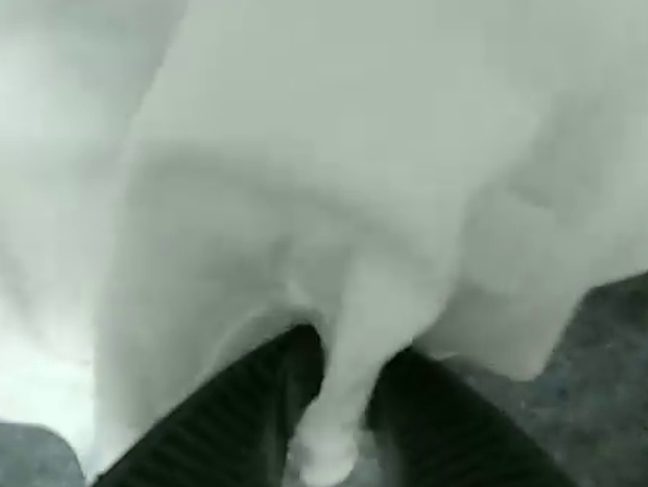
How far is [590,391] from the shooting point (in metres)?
0.136

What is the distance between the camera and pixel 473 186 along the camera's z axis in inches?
5.25

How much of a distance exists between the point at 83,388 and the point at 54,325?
16 mm

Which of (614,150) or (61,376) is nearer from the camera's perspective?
(614,150)

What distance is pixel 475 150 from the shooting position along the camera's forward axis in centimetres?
13.0

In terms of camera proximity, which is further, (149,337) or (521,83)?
(149,337)

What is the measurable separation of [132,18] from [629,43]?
0.091m

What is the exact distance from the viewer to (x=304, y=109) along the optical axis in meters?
0.126

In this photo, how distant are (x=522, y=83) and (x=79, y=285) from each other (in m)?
0.100

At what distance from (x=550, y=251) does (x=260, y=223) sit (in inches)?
2.41

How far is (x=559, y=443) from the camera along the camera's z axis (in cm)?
14.3

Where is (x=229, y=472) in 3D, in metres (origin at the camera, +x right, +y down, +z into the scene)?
(-0.015, 0.038, 0.112)

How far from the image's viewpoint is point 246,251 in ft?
0.463

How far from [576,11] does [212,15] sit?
6.6 centimetres

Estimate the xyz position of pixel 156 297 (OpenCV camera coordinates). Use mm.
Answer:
(-36, 12, 147)

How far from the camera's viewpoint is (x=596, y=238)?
137mm

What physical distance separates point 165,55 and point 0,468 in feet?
0.300

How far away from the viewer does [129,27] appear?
0.122m

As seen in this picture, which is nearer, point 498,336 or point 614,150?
point 614,150

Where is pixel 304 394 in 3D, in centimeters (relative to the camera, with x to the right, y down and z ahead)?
(-0.4, 3.2, 14.5)

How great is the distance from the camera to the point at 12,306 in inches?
5.82
